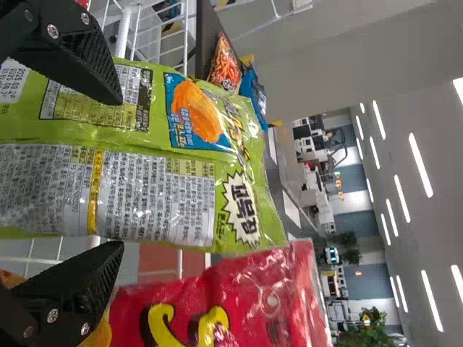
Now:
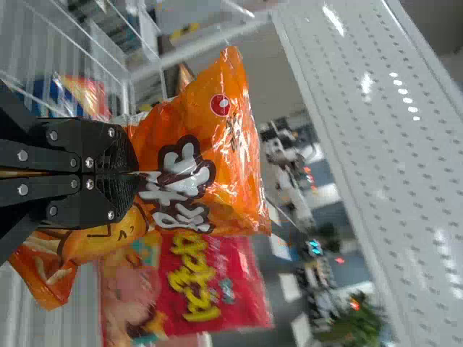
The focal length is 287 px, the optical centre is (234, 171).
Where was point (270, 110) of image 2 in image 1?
[312, 102]
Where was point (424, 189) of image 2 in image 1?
out of view
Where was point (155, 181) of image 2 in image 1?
out of view
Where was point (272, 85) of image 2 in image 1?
[320, 73]
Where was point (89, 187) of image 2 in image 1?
moved
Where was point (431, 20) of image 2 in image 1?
out of view
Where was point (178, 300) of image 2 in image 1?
out of view
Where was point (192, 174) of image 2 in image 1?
out of view
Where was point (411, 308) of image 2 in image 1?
out of view
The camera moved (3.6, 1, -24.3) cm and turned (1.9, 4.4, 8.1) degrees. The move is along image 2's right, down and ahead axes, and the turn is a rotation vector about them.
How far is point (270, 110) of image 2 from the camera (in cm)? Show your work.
Match in image 1: (312, 102)
Lens distortion: small
With the camera's turn undone = (312, 102) rotated by (-1.9, -4.4, -8.1) degrees = (279, 105)
Disparity in x = 279 − 270 = 9 px, too small to triangulate
Estimated depth ≈ 242.1 cm
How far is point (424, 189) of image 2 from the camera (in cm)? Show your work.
Match in image 1: out of view, so can't triangulate
Estimated depth ≈ 36.0 cm
